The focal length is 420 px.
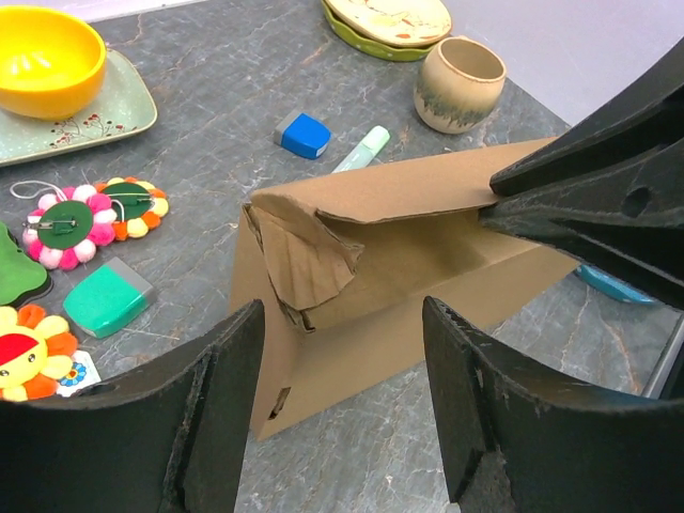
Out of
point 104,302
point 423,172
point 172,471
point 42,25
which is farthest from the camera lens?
point 42,25

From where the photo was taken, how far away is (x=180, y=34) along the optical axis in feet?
1.69

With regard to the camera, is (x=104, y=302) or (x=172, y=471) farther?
(x=104, y=302)

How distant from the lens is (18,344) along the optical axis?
0.27 metres

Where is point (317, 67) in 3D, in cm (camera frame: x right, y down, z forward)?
(-4.0, -24.9, 54.7)

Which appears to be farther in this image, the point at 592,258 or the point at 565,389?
the point at 592,258

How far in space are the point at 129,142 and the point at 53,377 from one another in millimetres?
234

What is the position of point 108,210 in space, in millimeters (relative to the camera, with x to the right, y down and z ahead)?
(-194, -39, 337)

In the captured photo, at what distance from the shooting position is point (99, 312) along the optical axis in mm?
296

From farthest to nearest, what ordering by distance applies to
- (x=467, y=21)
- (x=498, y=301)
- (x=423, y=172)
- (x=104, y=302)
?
(x=467, y=21), (x=104, y=302), (x=498, y=301), (x=423, y=172)

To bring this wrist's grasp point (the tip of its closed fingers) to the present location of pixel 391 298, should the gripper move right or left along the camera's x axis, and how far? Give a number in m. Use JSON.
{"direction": "right", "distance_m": 0.018}

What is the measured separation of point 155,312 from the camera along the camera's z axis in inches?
12.86

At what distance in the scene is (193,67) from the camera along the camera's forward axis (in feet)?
1.61

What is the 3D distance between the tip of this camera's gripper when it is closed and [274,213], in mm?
46

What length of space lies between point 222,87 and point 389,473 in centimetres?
43.5

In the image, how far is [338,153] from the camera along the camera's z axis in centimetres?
47.1

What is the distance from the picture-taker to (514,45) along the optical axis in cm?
66.3

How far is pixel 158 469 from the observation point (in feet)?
0.22

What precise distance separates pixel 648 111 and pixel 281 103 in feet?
1.45

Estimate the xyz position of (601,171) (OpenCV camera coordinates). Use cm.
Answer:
(7.4, -2.5, 12.1)

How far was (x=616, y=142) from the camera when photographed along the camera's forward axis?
0.12 m

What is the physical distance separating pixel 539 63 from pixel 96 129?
0.62 m

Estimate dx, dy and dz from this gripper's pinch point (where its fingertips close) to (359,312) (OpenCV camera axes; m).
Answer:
(0.006, 0.002, 0.006)

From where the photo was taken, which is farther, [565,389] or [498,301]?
[498,301]

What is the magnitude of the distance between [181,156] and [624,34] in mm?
593

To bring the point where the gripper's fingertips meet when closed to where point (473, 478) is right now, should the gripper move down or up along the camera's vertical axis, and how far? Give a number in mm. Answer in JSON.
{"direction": "down", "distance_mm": 30}

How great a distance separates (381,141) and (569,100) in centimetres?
36.4
